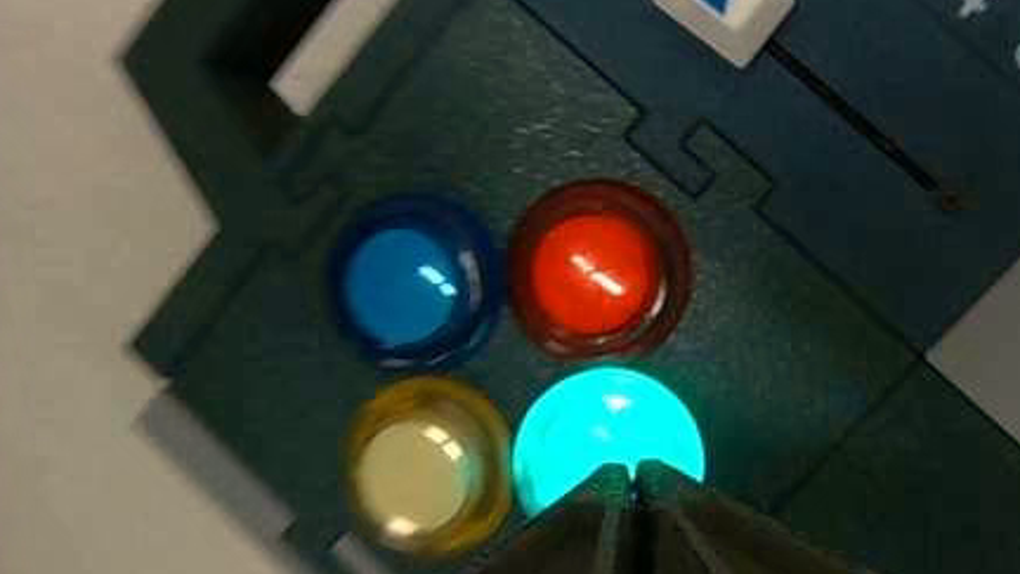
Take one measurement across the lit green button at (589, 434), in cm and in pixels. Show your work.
Physical size ≈ 3.1 cm
Opposite edges: (514, 450), (690, 415)
Size in pixels = √((690 − 514)² + (450 − 415)²) = 179 px
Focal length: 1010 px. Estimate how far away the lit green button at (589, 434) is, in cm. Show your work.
Distance from the camera = focal length × physical size ÷ size in pixels = 1010 × 3.1 ÷ 179 = 17.5 cm
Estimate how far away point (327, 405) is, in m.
0.19
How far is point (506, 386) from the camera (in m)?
0.18
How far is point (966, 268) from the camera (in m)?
0.16
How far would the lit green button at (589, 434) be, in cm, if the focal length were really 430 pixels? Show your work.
Distance from the camera = focal length × physical size ÷ size in pixels = 430 × 3.1 ÷ 179 = 7.4 cm
